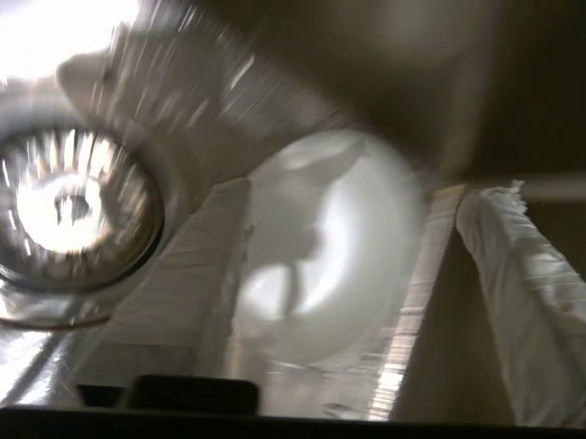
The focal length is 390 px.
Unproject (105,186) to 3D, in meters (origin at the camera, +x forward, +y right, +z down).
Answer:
(0.217, -0.100, -0.017)

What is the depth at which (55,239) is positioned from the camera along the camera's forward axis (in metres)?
0.208

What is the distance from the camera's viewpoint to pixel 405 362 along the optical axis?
0.294 metres

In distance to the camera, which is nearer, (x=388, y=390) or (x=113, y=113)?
(x=113, y=113)

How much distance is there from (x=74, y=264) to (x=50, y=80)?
0.093 meters

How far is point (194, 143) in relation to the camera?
0.768 feet

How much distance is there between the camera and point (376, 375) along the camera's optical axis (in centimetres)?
29.6

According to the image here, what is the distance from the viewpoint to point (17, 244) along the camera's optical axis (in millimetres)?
201

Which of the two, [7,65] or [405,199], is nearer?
[7,65]

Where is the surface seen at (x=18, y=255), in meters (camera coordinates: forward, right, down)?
(0.201, -0.134, 0.018)

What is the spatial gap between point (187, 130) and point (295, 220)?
8.7cm

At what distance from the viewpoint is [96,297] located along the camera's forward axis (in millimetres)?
217

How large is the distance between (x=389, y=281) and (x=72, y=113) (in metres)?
0.228

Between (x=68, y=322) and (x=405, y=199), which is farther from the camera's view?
(x=405, y=199)

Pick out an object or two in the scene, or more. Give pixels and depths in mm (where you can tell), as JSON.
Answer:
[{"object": "dish", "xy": [328, 244]}, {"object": "drain", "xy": [59, 208], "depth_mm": 208}]

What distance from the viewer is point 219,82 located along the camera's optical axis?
23.9 centimetres

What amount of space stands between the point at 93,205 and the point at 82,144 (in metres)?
0.032

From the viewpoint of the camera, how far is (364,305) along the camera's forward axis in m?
0.288
